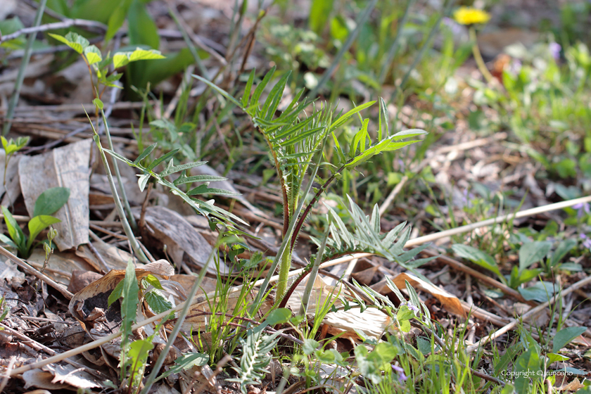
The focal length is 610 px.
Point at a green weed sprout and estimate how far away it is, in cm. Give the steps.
Location: (103, 62)
Edges: (48, 33), (162, 58)
Span in the image = √((162 − 48)² + (58 − 33)²) = 117 px
Real span ≈ 10.7 cm
Distance = focal length × real span ÷ span in the image = 610 × 10.7 ÷ 117 = 55.8 cm
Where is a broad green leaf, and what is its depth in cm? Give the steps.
Location: (129, 300)
Edges: (126, 340), (131, 259)
Span in the image = √((131 − 126)² + (340 − 259)²) = 81 px
Real span ≈ 6.4 cm
Distance = focal length × real span ÷ span in the image = 610 × 6.4 ÷ 81 = 48.2 cm
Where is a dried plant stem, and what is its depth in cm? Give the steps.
Location: (119, 201)
Edges: (86, 114), (141, 262)
Span in the image = √((141 − 86)² + (262 − 114)²) = 158 px
Real span ≈ 14.2 cm
Distance = focal length × real span ÷ span in the image = 610 × 14.2 ÷ 158 = 54.8 cm
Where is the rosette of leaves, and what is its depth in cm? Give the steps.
Location: (307, 150)
Edges: (284, 293), (288, 74)
Span in the image = √((288 − 284)² + (293 − 74)²) = 219 px
Real span ≈ 17.4 cm
Distance = focal length × real span ÷ span in the image = 610 × 17.4 ÷ 219 = 48.5 cm
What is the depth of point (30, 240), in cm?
60.9
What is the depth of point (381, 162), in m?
0.862
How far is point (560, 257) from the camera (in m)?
0.719
